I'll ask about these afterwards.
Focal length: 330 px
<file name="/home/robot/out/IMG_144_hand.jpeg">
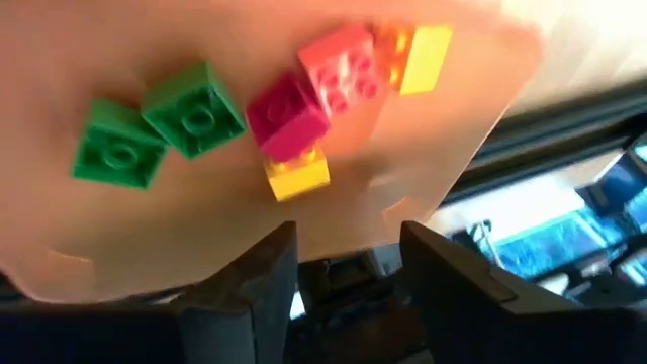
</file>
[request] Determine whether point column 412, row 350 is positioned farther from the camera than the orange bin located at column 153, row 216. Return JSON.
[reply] {"result": false}
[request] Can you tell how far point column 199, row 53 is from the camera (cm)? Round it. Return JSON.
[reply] {"result_cm": 14}
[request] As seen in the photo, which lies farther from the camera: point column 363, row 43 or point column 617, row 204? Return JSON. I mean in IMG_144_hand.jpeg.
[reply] {"result": "point column 617, row 204"}
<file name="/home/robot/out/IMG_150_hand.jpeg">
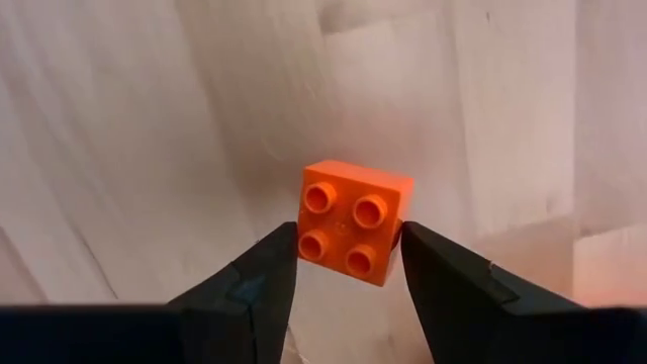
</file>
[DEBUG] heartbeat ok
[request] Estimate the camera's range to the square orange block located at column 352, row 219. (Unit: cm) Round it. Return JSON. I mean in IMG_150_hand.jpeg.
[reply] {"result_cm": 10}
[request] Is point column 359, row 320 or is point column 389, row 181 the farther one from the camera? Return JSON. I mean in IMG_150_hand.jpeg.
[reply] {"result": "point column 359, row 320"}
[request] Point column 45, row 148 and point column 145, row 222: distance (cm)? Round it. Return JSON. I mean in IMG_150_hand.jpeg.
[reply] {"result_cm": 4}
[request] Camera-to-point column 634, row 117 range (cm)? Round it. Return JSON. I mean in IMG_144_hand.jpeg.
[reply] {"result_cm": 31}
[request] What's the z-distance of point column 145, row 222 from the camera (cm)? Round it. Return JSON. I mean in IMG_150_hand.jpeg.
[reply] {"result_cm": 14}
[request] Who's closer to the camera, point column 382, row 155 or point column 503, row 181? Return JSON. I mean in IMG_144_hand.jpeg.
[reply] {"result": "point column 382, row 155"}
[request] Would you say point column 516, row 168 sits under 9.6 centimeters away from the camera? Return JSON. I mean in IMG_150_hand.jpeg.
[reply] {"result": false}
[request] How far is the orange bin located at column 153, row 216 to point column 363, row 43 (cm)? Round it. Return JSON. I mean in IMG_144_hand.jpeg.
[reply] {"result_cm": 16}
